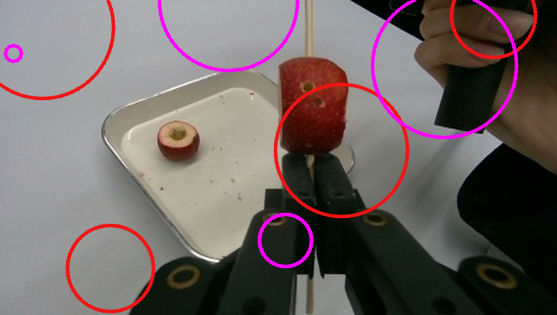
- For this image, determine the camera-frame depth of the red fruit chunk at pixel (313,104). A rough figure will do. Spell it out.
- nine centimetres
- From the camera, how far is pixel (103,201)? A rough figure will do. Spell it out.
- eighteen centimetres
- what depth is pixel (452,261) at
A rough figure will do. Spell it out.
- twenty-one centimetres
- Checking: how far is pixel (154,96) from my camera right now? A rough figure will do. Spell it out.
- twenty-three centimetres
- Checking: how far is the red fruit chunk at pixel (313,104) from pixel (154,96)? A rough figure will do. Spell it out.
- eighteen centimetres
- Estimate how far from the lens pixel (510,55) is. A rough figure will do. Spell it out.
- sixteen centimetres
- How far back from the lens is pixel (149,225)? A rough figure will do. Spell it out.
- eighteen centimetres
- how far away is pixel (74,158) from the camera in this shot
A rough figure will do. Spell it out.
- twenty centimetres
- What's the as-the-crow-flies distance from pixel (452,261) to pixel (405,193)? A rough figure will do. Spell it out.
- six centimetres
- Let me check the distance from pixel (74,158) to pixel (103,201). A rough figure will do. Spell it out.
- four centimetres
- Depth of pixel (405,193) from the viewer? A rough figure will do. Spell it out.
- twenty-four centimetres
